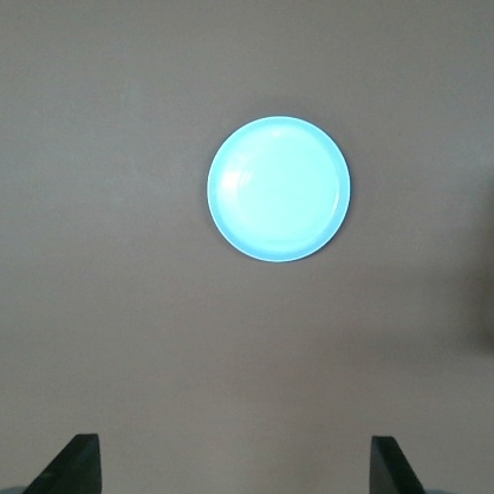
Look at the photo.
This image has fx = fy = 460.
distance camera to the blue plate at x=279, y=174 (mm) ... 595
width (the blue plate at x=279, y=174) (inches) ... 7
